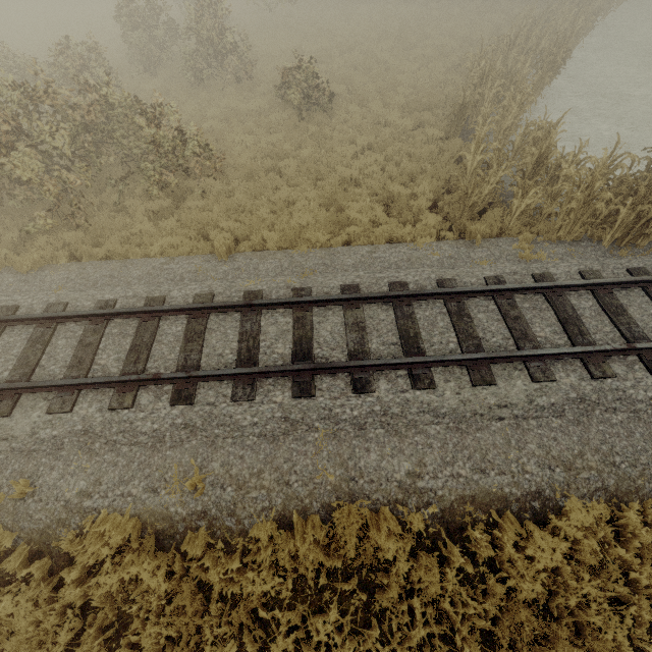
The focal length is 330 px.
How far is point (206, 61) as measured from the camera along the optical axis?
14.6m

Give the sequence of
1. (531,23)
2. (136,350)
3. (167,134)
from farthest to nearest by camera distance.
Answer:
1. (531,23)
2. (167,134)
3. (136,350)

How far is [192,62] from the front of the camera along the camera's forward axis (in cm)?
1382

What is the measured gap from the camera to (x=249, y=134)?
1222 cm

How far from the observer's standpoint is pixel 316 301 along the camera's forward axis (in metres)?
6.57

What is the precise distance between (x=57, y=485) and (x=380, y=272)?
22.6ft

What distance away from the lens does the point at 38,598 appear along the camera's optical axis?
4.44 m

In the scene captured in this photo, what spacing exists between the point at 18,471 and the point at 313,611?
4999 mm

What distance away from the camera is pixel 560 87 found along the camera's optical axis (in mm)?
14852

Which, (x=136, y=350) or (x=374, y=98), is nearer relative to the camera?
(x=136, y=350)

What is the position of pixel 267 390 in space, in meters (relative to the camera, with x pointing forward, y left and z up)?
(5.66, 1.02, -1.12)

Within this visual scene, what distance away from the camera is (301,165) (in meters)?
10.1

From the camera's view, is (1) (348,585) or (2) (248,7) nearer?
(1) (348,585)

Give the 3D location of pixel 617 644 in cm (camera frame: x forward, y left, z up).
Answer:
(416, -372, -406)

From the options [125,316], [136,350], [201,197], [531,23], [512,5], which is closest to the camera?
[136,350]

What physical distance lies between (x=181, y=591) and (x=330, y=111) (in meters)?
15.0

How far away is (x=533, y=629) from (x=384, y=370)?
12.6 ft

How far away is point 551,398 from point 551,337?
50.9 inches

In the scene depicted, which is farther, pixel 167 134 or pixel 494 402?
pixel 167 134

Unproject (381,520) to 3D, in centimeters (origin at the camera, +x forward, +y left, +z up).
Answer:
(471, -80, -281)

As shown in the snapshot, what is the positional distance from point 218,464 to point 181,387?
1475mm

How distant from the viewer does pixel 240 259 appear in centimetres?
788

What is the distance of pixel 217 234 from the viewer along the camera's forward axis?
8711 millimetres
